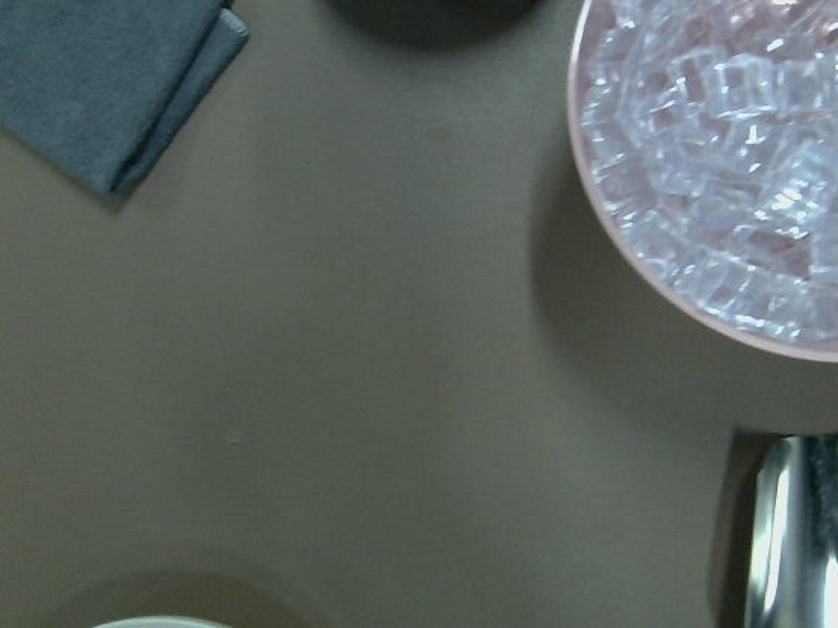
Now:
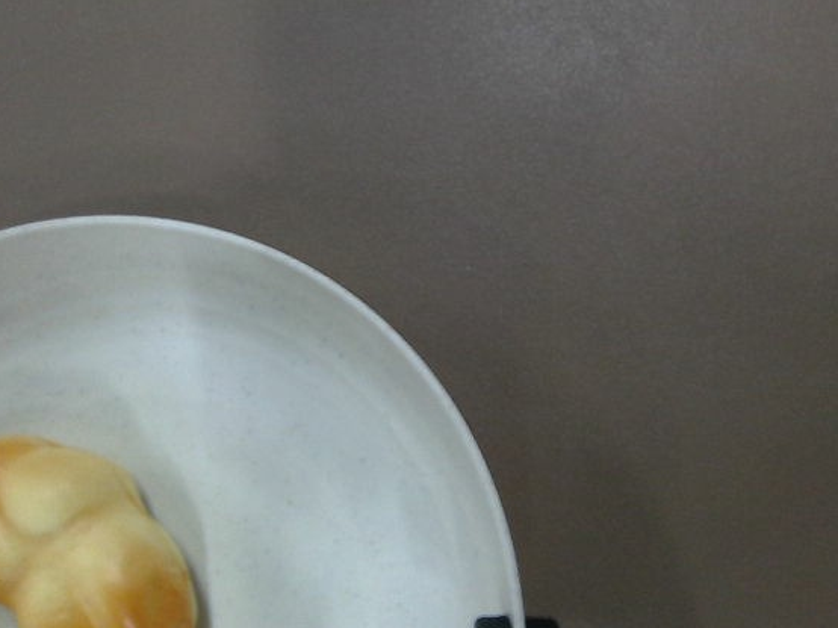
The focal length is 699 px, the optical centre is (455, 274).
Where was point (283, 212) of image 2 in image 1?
[255, 566]
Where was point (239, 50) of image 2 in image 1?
[238, 476]
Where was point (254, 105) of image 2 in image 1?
[244, 506]
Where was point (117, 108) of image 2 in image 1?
[169, 497]
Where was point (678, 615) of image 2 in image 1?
out of view
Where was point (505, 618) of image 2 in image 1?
out of view
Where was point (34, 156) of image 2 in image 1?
[120, 517]
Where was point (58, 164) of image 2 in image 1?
[133, 523]
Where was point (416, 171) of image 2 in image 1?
[325, 553]
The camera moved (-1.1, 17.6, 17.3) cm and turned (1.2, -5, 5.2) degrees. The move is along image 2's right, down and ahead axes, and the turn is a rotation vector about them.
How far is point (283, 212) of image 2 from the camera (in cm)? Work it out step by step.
Same point in image 1: (255, 566)
Lens distortion: small
Without the rotation = (255, 566) rotated by (-1.2, 5, -5.2) degrees = (345, 592)
Shift in y = 592 - 212 = 380 px
Pixels from centre = 592 - 274 = 318 px
Depth = (focal length * move down - pixels from centre * move ahead) / shift = (699 * 17.6 - 318 * 17.3) / 380 = (12302.4 - 5501.4) / 380 = 6801 / 380 = 17.9 cm
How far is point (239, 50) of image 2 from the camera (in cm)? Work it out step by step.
Same point in image 1: (238, 476)
Lens distortion: small
Without the rotation = (238, 476) rotated by (-1.2, 5, -5.2) degrees = (321, 503)
Shift in y = 503 - 50 = 453 px
Pixels from centre = 503 - 274 = 229 px
Depth = (focal length * move down - pixels from centre * move ahead) / shift = (699 * 17.6 - 229 * 17.3) / 453 = (12302.4 - 3961.7) / 453 = 8340.7 / 453 = 18.4 cm
